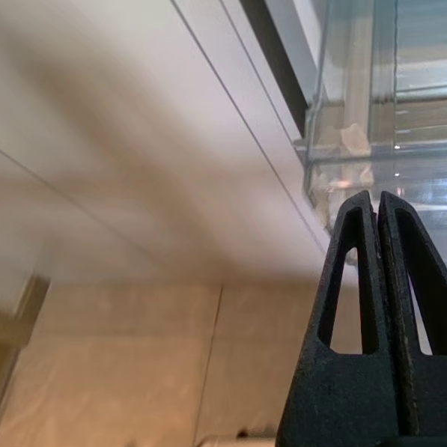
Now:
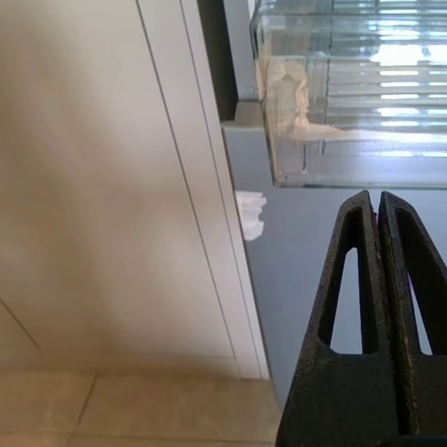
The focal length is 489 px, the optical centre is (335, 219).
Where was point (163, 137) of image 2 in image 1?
[239, 129]
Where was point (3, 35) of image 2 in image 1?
[77, 68]
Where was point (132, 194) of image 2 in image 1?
[221, 171]
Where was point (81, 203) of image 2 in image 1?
[179, 180]
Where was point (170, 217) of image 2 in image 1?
[258, 184]
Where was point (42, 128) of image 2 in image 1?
[131, 132]
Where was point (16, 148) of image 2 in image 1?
[114, 147]
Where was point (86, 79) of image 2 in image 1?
[158, 93]
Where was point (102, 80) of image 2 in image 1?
[172, 92]
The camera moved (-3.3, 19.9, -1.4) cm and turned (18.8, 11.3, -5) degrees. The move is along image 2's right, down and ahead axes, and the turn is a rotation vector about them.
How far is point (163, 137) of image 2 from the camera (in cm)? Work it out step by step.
Same point in image 1: (239, 129)
Lens distortion: small
With the camera's turn undone = (239, 129) rotated by (-18.8, -11.3, 5) degrees = (136, 278)
Parallax in y = 278 − 137 = 141 px
Pixels from centre = 278 − 219 = 59 px
Depth = (focal length × move down − pixels from centre × move ahead) / parallax = (489 × 19.9 − 59 × (-1.4)) / 141 = (9731.1 − (-82.6)) / 141 = 9813.7 / 141 = 69.6 cm
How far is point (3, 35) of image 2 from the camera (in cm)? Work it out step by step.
Same point in image 1: (77, 68)
Lens distortion: small
With the camera's turn undone = (77, 68) rotated by (-18.8, -11.3, 5) degrees = (-34, 197)
Parallax in y = 197 − 35 = 162 px
Pixels from centre = 197 − 219 = -22 px
Depth = (focal length × move down − pixels from centre × move ahead) / parallax = (489 × 19.9 − (-22) × (-1.4)) / 162 = (9731.1 − 30.8) / 162 = 9700.3 / 162 = 59.9 cm
